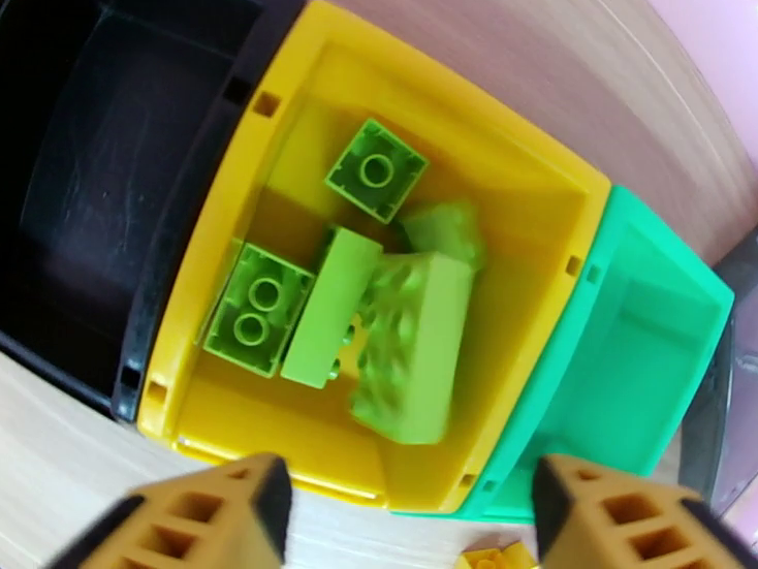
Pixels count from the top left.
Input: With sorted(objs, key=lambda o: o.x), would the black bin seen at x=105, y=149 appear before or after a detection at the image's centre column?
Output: before
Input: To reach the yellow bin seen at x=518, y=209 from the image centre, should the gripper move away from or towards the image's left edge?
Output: away from
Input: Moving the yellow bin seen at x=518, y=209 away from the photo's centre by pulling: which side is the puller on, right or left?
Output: right
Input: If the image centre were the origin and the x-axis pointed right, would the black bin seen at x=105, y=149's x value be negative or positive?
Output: negative
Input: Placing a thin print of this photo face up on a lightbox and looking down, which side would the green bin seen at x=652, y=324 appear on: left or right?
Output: right
